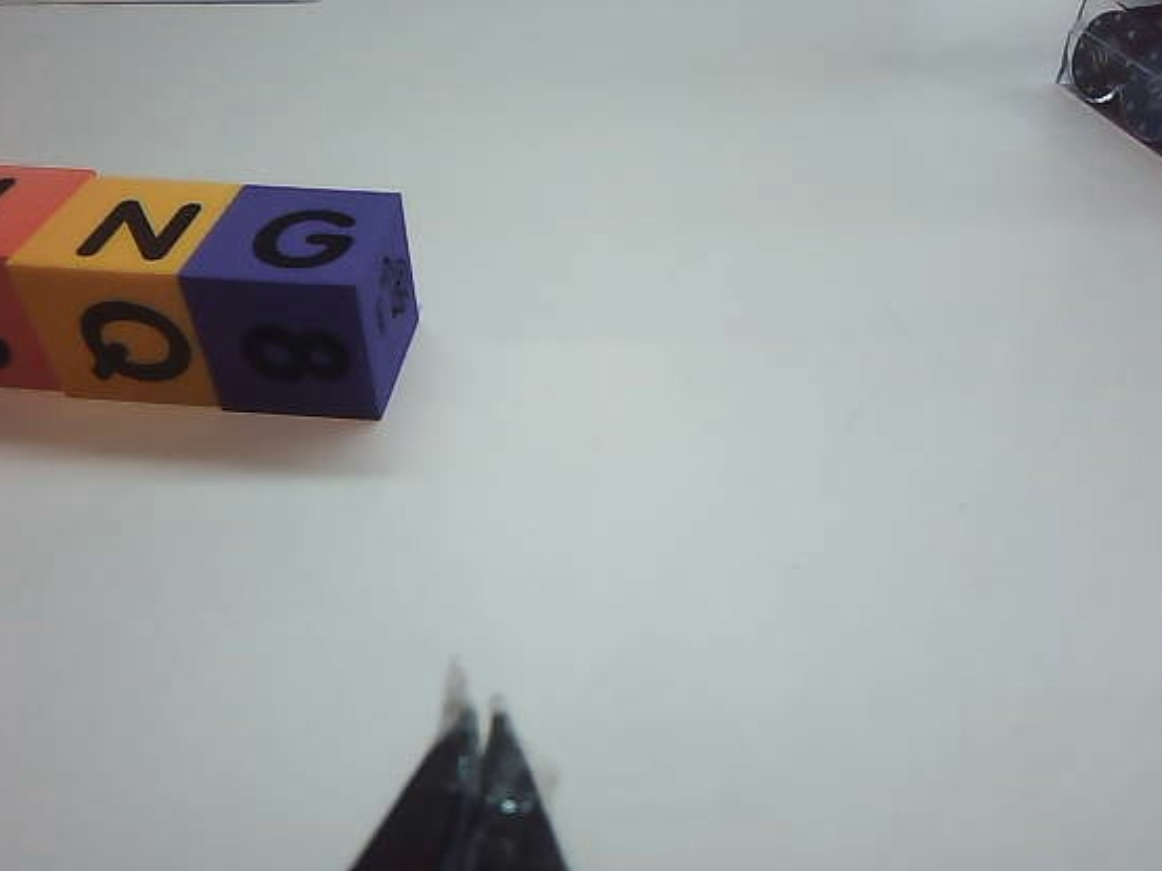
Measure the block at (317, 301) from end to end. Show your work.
True span ≈ 7.5 cm
Opposite edges: (184, 292), (416, 309)
Span in pixels = √((416 − 184)² + (309 − 292)²) = 233 px
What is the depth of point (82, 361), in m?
0.294
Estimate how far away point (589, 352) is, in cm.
32.1
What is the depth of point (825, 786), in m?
0.207
